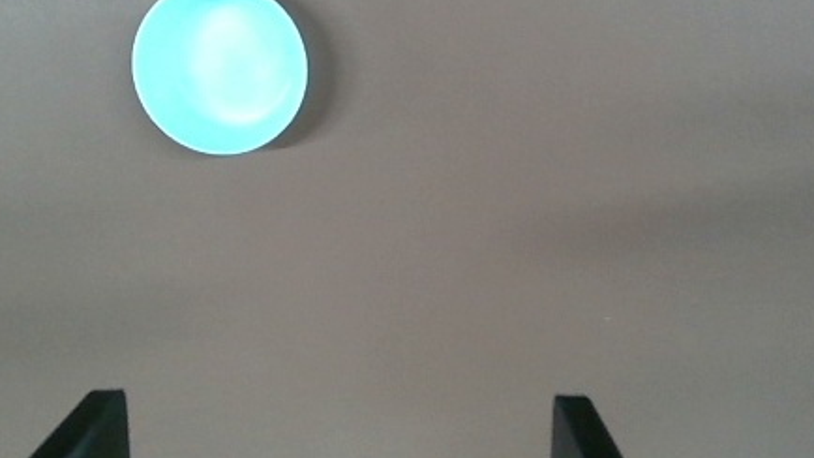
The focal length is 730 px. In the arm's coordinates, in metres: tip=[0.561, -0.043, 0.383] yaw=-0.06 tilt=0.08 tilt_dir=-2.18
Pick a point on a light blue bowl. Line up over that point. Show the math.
Light blue bowl: pixel (216, 51)
Going straight down, the gripper lands at: (396, 132)
Gap right in the picture ≈ -0.130 m
Gap up in the picture ≈ 0.062 m
Picture right, in the arm's axes = (cos(yaw), sin(yaw)) = (cos(-0.06), sin(-0.06)) = (0.998, -0.060)
Picture up, in the arm's axes = (-sin(yaw), cos(yaw)) = (0.060, 0.998)
Move = gap right × picture right + gap up × picture up = -0.130 × (0.998, -0.060) + 0.062 × (0.060, 0.998) = (-0.126, 0.070) m
New position = tip + move = (0.561, -0.043) + (-0.126, 0.070) = (0.435, 0.027) m
Distance to move = √((-0.126)² + 0.070²) = 0.144 m
Lined up to begin with (within 0.02 m)? 0.144 ≥ 0.02, so no
